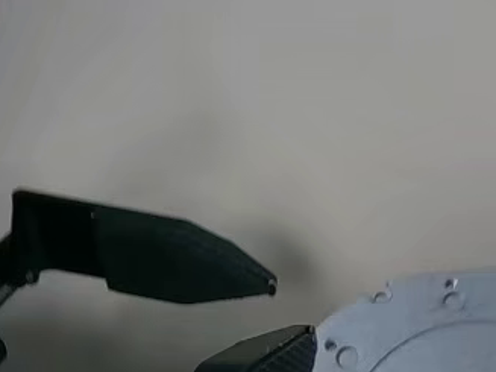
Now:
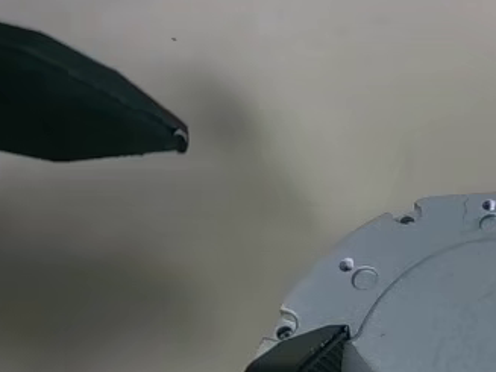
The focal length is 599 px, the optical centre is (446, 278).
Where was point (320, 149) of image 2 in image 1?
[359, 278]
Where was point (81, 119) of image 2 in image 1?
[188, 262]
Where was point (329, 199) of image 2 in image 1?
hidden
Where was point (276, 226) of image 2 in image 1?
hidden
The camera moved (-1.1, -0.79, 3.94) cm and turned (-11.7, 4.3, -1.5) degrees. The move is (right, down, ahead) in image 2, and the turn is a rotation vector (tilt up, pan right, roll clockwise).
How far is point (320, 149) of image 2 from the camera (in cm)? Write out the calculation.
Same point in image 1: (359, 278)
Lens distortion: small
Without the rotation = (359, 278) rotated by (11.7, -4.3, 1.5) degrees = (312, 150)
Disparity in x = 312 - 320 = -8 px, too small to triangulate
Estimated depth ~ 16.5 cm
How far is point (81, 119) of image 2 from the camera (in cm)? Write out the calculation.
Same point in image 1: (188, 262)
Lens distortion: too large to triangulate
Estimated depth ~ 12.2 cm
